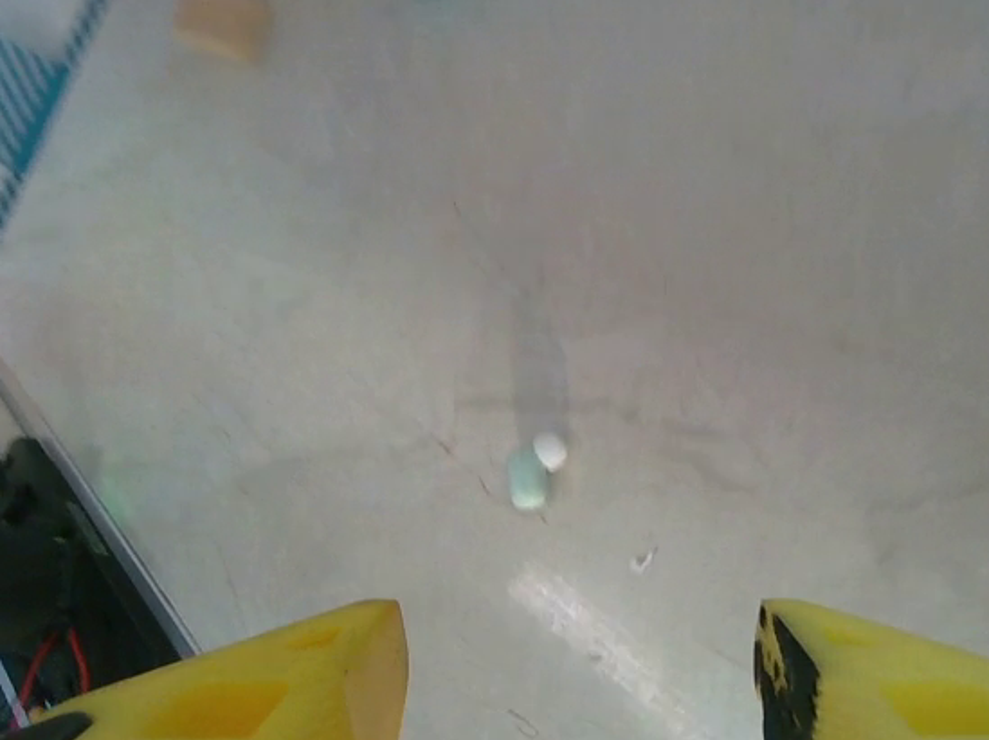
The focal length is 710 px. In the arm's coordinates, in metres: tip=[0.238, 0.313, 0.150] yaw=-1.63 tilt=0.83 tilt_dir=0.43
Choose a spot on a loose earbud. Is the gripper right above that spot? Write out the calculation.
Loose earbud: pixel (552, 452)
Spot straight below the gripper: (783, 587)
Error right in the image ≈ -0.076 m
Error up in the image ≈ 0.045 m
Image right, in the arm's axes = (cos(yaw), sin(yaw)) = (cos(-1.63), sin(-1.63)) = (-0.059, -0.998)
Image up, in the arm's axes = (-sin(yaw), cos(yaw)) = (0.998, -0.059)
Move = error right · image right + error up · image up = -0.076 · (-0.059, -0.998) + 0.045 · (0.998, -0.059) = (0.049, 0.073) m
Goal = tip + move = (0.238, 0.313) + (0.049, 0.073) = (0.287, 0.386) m
Distance to move = √(0.049² + 0.073²) = 0.088 m
Lined up (within 0.02 m)? 0.088 ≥ 0.02, so no
